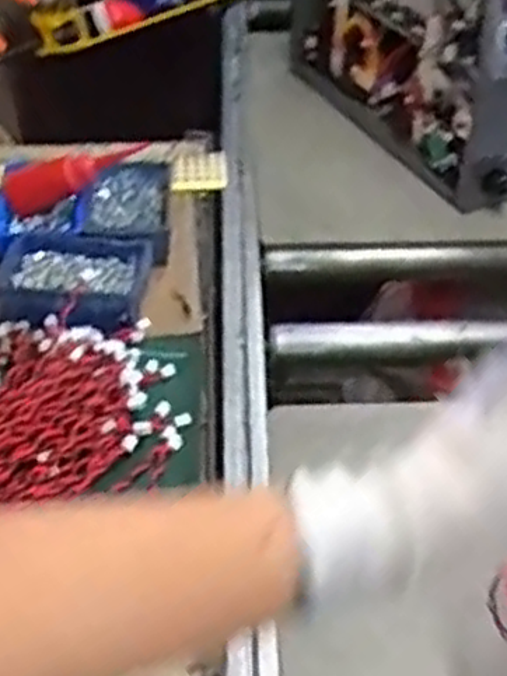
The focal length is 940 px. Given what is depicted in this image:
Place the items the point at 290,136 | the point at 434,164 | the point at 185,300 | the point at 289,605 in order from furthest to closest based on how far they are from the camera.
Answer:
the point at 290,136 → the point at 434,164 → the point at 185,300 → the point at 289,605

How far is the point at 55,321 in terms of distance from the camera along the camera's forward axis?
93.4 centimetres

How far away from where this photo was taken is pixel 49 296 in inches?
37.51

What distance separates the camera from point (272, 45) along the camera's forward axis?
1567 mm

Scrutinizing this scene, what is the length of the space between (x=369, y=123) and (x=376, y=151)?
43 millimetres

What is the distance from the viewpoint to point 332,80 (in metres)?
1.490

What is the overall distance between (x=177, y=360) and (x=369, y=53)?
2.218 ft

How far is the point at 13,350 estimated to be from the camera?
926mm

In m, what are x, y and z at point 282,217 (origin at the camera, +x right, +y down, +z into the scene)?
(0.037, -0.155, 1.224)

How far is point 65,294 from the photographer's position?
95.5 cm

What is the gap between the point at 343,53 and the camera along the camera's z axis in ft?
4.803

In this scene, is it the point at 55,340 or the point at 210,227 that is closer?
the point at 55,340

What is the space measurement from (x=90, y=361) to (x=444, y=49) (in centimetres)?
63.6

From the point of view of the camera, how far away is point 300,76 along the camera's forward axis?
1.509 m

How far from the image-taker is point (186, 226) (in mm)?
1089

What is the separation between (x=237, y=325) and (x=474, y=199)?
36.3 cm

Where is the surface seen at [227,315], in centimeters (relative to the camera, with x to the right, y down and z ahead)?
(-2.8, -2.4, 100.2)

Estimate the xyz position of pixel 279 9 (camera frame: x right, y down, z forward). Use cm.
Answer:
(4.7, -59.4, 172.5)

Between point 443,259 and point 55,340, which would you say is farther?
point 443,259

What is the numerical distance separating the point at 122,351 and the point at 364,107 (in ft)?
2.267

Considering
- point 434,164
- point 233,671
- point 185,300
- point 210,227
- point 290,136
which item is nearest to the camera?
point 233,671

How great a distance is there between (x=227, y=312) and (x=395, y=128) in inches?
20.16
